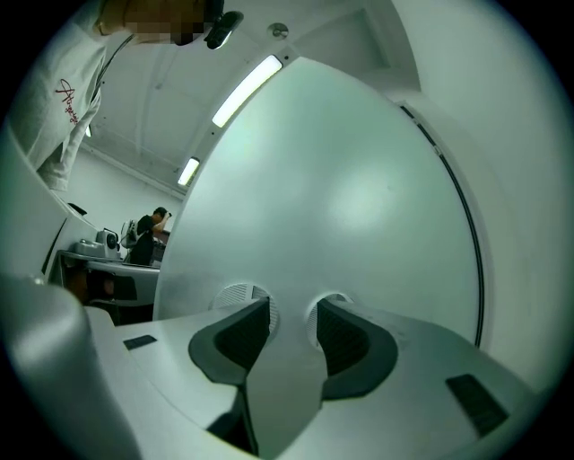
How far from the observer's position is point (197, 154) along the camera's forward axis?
2.789m
